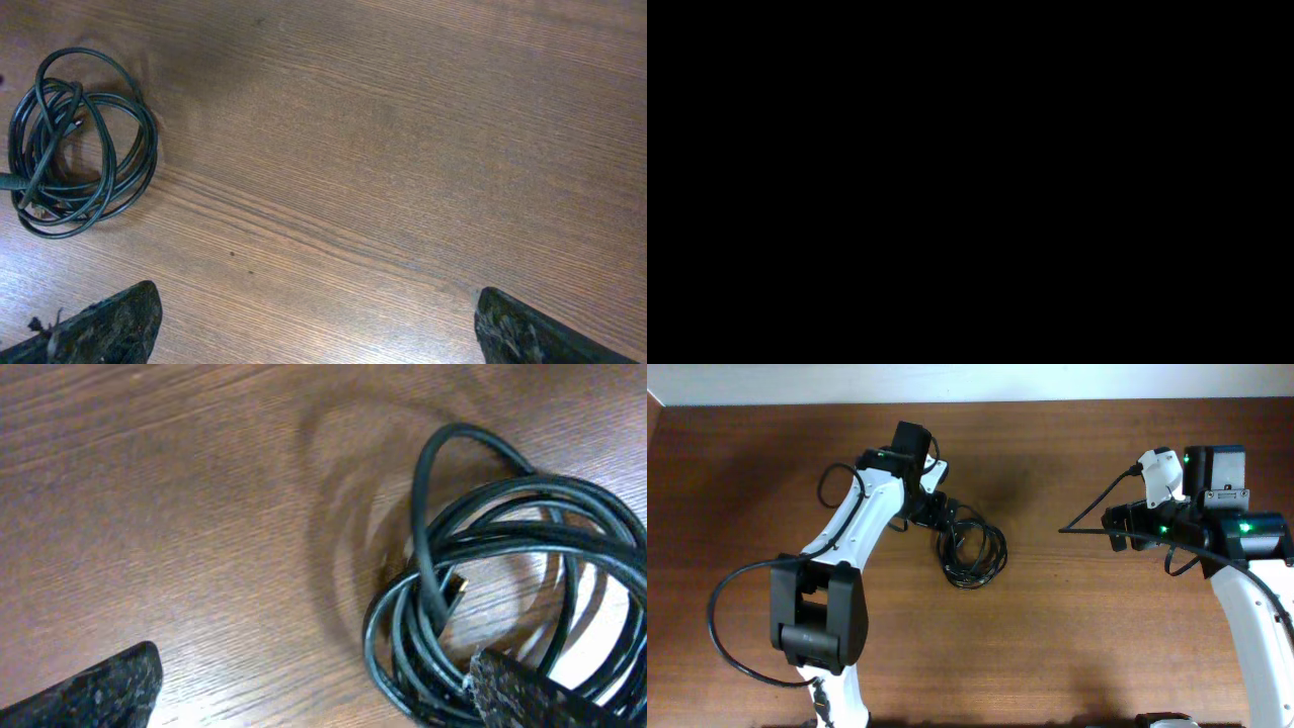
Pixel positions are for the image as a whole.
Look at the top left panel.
**Question:** What distance is the coil at <77, 141> from the camera at in cm? Tell me briefly.
**Answer:** About 34.5 centimetres.

**Question:** The surface at <424, 195> is how far from the camera in cm? Tell me briefly.
**Answer:** 33.2 centimetres from the camera.

**Question:** Now find how far the surface at <127, 101> is from the coil at <77, 141>. Give it in cm. Tell me briefly.
**Answer:** Estimated: 7.3 centimetres.

**Question:** The surface at <286, 19> is how far from the camera in cm? Tell me briefly.
**Answer:** Maybe 36.4 centimetres.

**Question:** Distance of the surface at <507, 127> relative to the surface at <424, 195> in cm? Tell me briefly.
**Answer:** About 11.4 centimetres apart.

**Question:** Length of the straight line joining the surface at <248, 170> and the surface at <286, 19> in cm? Answer in a sentence.
**Answer:** That's roughly 17.5 centimetres.

